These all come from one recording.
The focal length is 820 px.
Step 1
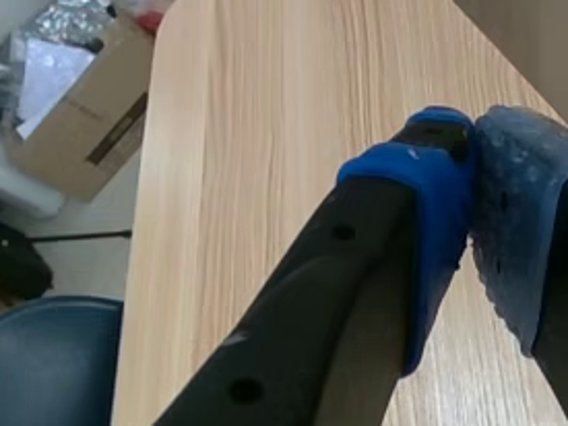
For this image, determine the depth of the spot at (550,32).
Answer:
Estimated at 0.6 ft.
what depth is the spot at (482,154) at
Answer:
It's 0.4 ft away.
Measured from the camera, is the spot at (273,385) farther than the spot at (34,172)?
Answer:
No
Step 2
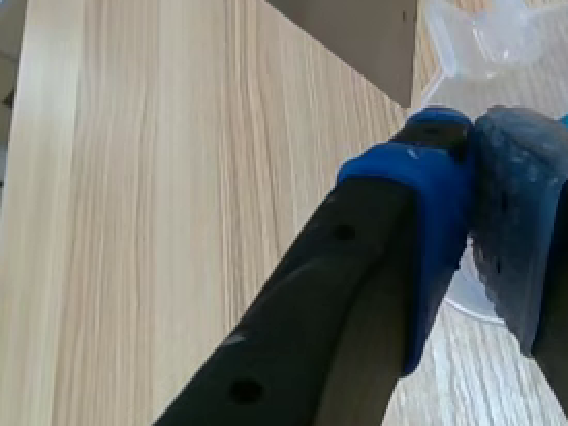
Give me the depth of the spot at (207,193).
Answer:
Roughly 1.4 ft from the viewpoint.
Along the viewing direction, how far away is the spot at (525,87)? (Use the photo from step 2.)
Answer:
Close to 0.8 ft.
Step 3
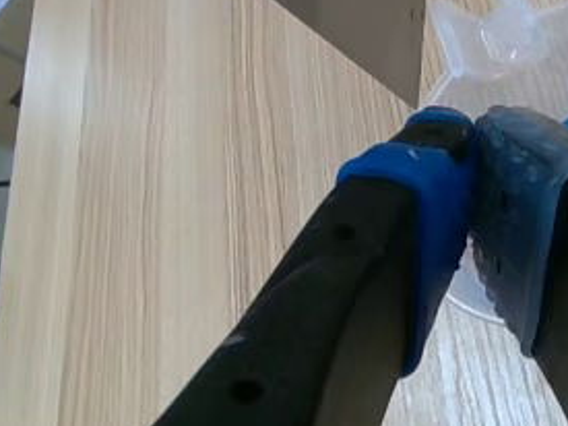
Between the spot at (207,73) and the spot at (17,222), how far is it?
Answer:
About 0.6 ft.
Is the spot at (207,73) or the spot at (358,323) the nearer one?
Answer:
The spot at (358,323) is closer.
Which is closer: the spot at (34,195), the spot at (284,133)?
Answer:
Looks like the spot at (284,133).
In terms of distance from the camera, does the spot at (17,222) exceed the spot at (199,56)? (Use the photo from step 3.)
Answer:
Yes
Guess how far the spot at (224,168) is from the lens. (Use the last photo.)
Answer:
The spot at (224,168) sits about 1.4 ft away.
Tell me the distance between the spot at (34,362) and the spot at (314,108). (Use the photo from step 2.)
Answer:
It comes to 0.7 ft.
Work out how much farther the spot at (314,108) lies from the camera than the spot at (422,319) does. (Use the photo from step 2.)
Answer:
The spot at (314,108) sits 1.0 ft further back.
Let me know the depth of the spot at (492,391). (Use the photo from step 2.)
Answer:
1.0 ft from the camera.
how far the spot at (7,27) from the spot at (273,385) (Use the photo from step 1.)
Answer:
roughly 8.1 ft
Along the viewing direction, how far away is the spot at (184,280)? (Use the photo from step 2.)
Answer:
Somewhere near 1.4 ft.
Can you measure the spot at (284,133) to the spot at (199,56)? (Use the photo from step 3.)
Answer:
They're about 0.3 ft apart.
